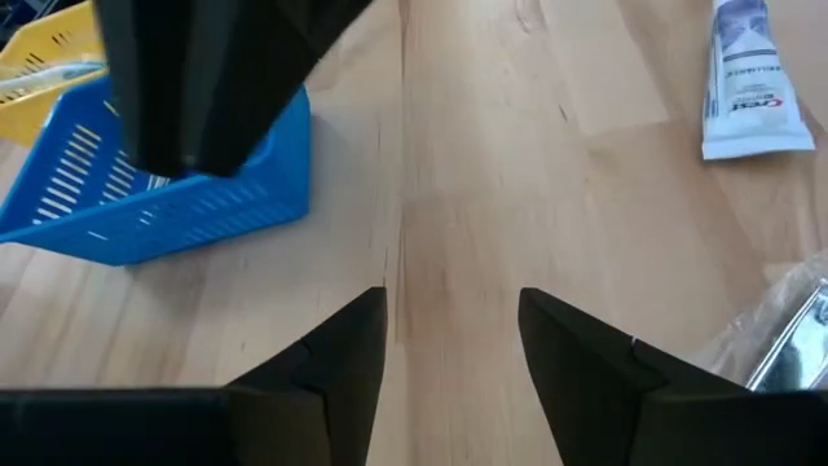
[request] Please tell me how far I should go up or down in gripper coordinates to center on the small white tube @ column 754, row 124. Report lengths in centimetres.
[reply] 4.0 cm up.
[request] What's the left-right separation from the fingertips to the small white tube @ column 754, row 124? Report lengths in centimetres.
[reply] 12.9 cm to the right.
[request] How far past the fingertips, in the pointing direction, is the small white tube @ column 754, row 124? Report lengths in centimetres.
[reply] 8.1 cm.
